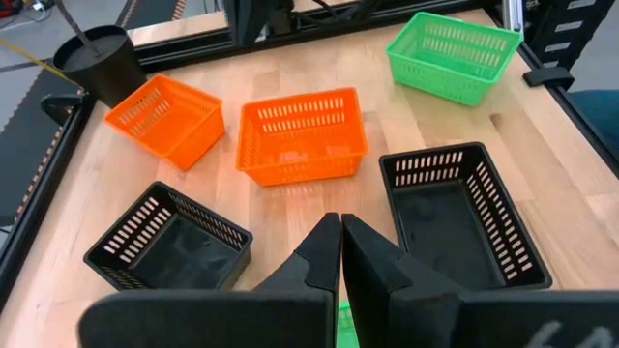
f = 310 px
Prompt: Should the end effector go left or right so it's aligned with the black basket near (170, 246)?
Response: left

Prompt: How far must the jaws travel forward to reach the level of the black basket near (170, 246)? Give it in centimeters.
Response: 23.0 centimeters

